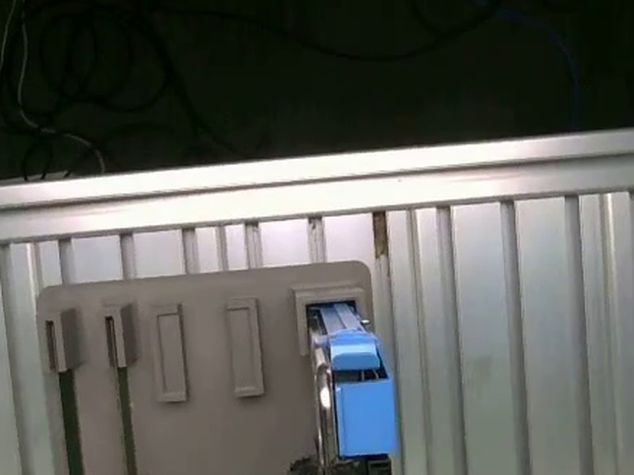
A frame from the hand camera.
What's the range from the camera to the spot at pixel 10,381?

About 0.350m

please estimate depth for the disk seen at 354,394

About 0.200m

Distance of the spot at pixel 511,257 from the lens?

About 0.364m

how about the spot at pixel 543,353, is it farther than 0.89m from the camera
Answer yes or no.

No

distance camera the spot at pixel 152,132

About 1.187m

Find the distance between the spot at pixel 490,64 and the camera.

About 1.205m

Estimate depth: the spot at pixel 331,143.

About 1.197m

For this image, determine the depth of the spot at pixel 114,243.

About 0.353m

